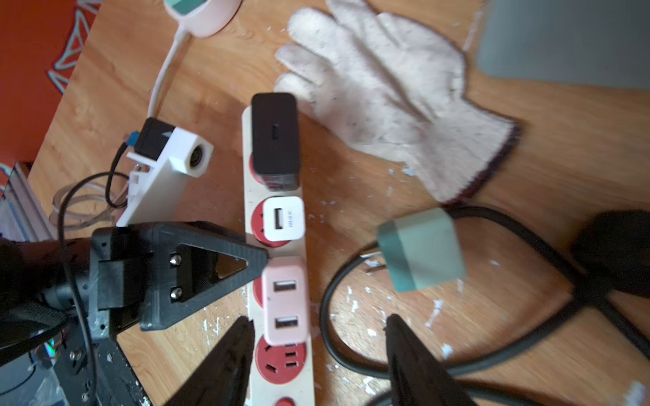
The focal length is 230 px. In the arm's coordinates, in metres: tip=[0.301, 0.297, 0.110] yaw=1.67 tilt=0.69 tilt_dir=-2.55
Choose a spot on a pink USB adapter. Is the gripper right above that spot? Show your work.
Pink USB adapter: at (285, 299)
Where the gripper would land: (362, 281)
Gap right in the image ≈ -0.029 m
Gap up in the image ≈ 0.002 m
Image right, in the arm's axes = (cos(yaw), sin(yaw)) = (cos(1.67), sin(1.67)) = (-0.099, 0.995)
Image up, in the arm's axes = (-sin(yaw), cos(yaw)) = (-0.995, -0.099)
Move = gap right × image right + gap up × image up = -0.029 × (-0.099, 0.995) + 0.002 × (-0.995, -0.099) = (0.001, -0.029) m
Goal = tip + move = (0.301, 0.297) + (0.001, -0.029) = (0.302, 0.268) m
Distance to move = √(0.001² + (-0.029)²) = 0.029 m
Lined up (within 0.02 m)? 0.029 ≥ 0.02, so no
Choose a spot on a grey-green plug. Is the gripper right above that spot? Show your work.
Grey-green plug: at (421, 249)
Where the gripper would land: (362, 281)
Gap right in the image ≈ 0.044 m
Gap up in the image ≈ 0.028 m
Image right, in the arm's axes = (cos(yaw), sin(yaw)) = (cos(1.67), sin(1.67)) = (-0.099, 0.995)
Image up, in the arm's axes = (-sin(yaw), cos(yaw)) = (-0.995, -0.099)
Move = gap right × image right + gap up × image up = 0.044 × (-0.099, 0.995) + 0.028 × (-0.995, -0.099) = (-0.032, 0.041) m
Goal = tip + move = (0.301, 0.297) + (-0.032, 0.041) = (0.269, 0.338) m
Distance to move = √((-0.032)² + 0.041²) = 0.052 m
Lined up (within 0.02 m)? 0.052 ≥ 0.02, so no
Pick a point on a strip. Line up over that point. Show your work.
Strip: at (278, 373)
Where the gripper would land: (362, 281)
Gap right in the image ≈ -0.047 m
Gap up in the image ≈ -0.050 m
Image right, in the arm's axes = (cos(yaw), sin(yaw)) = (cos(1.67), sin(1.67)) = (-0.099, 0.995)
Image up, in the arm's axes = (-sin(yaw), cos(yaw)) = (-0.995, -0.099)
Move = gap right × image right + gap up × image up = -0.047 × (-0.099, 0.995) + (-0.050) × (-0.995, -0.099) = (0.054, -0.042) m
Goal = tip + move = (0.301, 0.297) + (0.054, -0.042) = (0.355, 0.255) m
Distance to move = √(0.054² + (-0.042)²) = 0.068 m
Lined up already (within 0.02 m)? 0.068 ≥ 0.02, so no
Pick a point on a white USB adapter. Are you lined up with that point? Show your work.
White USB adapter: at (283, 217)
Where the gripper would land: (362, 281)
Gap right in the image ≈ -0.036 m
Gap up in the image ≈ 0.045 m
Image right, in the arm's axes = (cos(yaw), sin(yaw)) = (cos(1.67), sin(1.67)) = (-0.099, 0.995)
Image up, in the arm's axes = (-sin(yaw), cos(yaw)) = (-0.995, -0.099)
Move = gap right × image right + gap up × image up = -0.036 × (-0.099, 0.995) + 0.045 × (-0.995, -0.099) = (-0.041, -0.040) m
Goal = tip + move = (0.301, 0.297) + (-0.041, -0.040) = (0.260, 0.257) m
Distance to move = √((-0.041)² + (-0.040)²) = 0.057 m
Lined up (within 0.02 m)? 0.057 ≥ 0.02, so no
